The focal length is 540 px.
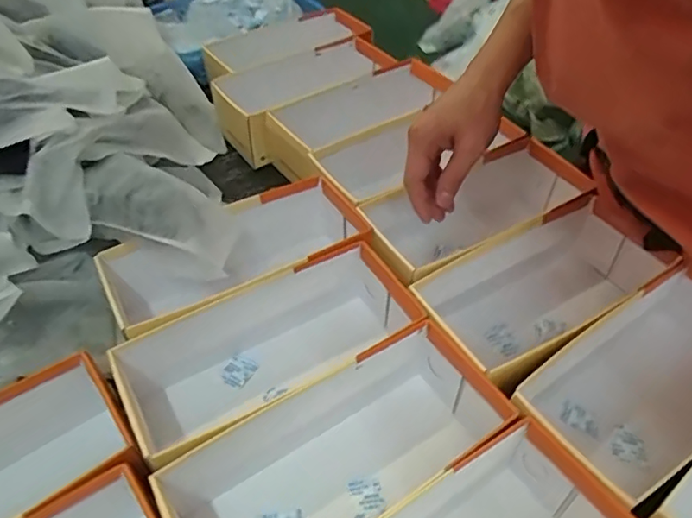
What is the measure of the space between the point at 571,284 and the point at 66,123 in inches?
24.10

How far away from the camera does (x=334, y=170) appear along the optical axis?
2.473 ft

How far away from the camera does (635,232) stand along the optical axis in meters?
0.547

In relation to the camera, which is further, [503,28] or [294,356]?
[294,356]

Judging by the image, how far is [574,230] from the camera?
672 millimetres

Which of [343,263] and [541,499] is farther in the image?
[343,263]

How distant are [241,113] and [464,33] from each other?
6.652ft

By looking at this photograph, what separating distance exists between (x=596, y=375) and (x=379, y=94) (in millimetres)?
522

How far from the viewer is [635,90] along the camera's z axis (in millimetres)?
278

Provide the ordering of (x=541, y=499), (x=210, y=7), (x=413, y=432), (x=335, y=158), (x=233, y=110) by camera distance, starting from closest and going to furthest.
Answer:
1. (x=541, y=499)
2. (x=413, y=432)
3. (x=335, y=158)
4. (x=233, y=110)
5. (x=210, y=7)

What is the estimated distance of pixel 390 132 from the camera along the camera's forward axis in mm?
771

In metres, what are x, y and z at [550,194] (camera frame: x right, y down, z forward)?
(0.275, -0.086, 0.722)

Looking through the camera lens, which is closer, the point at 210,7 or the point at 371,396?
the point at 371,396

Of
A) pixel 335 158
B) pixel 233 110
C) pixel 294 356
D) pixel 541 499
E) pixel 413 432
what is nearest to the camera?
pixel 541 499

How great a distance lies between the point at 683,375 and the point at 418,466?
30.4 cm

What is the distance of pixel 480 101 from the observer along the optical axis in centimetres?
48.8

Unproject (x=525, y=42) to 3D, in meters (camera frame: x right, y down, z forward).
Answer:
(0.161, -0.194, 0.484)

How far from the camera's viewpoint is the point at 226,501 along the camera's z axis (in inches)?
19.01

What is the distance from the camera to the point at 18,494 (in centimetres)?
52.2

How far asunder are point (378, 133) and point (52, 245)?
0.438m

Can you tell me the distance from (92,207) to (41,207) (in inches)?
2.02

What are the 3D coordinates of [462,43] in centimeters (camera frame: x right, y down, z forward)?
(54.5, -100.8, 252.0)

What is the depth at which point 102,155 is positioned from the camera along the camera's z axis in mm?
607
